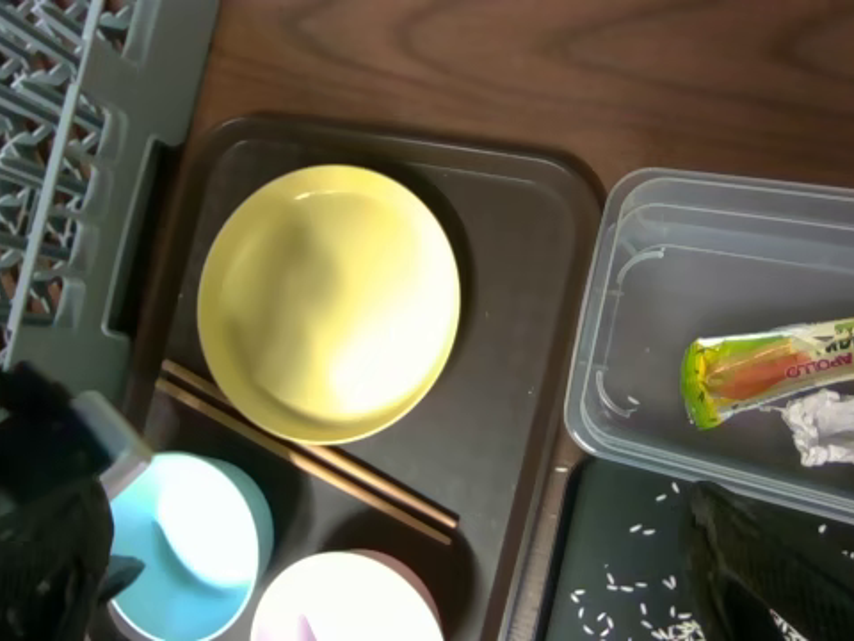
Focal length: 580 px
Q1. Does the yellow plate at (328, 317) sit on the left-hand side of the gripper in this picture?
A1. yes

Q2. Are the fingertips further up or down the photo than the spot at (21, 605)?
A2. In the photo, the fingertips appear further up.

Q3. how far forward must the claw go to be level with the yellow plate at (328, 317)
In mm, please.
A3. Roughly 292 mm ahead of the tips.

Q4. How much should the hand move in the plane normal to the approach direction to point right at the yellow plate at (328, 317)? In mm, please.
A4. It's 43 mm left and 95 mm down.

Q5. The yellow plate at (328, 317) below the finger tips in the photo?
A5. No.

